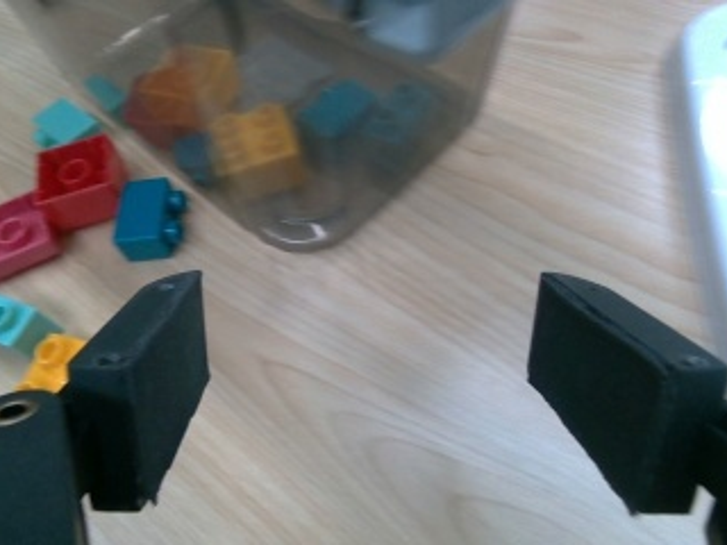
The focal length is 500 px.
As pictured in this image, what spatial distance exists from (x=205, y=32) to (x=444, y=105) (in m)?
0.107

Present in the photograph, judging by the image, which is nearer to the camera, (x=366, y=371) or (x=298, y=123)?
(x=298, y=123)

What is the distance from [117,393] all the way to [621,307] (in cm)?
7.9

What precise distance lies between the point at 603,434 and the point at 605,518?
84mm

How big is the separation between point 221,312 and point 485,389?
0.099 metres

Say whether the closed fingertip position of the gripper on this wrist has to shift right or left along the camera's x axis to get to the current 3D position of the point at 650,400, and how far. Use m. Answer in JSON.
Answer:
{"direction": "right", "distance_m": 0.039}

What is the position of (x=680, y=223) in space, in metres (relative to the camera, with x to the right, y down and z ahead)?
(0.120, -0.019, 0.195)

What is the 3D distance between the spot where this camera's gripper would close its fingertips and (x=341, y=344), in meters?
0.067

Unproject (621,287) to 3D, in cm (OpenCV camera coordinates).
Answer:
(9.2, 0.5, 18.3)

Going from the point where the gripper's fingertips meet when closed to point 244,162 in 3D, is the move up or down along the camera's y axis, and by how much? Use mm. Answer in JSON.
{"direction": "up", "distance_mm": 39}

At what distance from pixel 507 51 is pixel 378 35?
0.179 meters

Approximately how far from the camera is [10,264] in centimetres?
18.9

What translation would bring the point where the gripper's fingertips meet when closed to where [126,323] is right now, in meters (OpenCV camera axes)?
(-0.037, 0.001, -0.039)

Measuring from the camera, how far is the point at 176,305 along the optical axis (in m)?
0.081

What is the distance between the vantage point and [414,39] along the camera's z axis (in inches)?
3.71

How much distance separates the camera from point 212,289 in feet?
0.623

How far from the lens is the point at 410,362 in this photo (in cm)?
17.2

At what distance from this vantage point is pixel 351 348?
17.5 centimetres

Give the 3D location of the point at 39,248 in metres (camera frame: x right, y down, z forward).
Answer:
(-0.131, -0.010, 0.190)

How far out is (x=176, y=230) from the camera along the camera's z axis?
0.628 feet

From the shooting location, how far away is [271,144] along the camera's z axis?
13.5 cm

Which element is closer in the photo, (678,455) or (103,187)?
(678,455)

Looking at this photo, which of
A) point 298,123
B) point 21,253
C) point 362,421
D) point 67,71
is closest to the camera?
point 298,123

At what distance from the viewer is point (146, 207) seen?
7.60 inches

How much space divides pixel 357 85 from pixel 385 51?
31 millimetres

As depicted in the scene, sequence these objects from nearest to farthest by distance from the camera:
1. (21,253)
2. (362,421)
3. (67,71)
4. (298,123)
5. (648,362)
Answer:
(648,362) < (298,123) < (362,421) < (21,253) < (67,71)

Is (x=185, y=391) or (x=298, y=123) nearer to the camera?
(x=185, y=391)
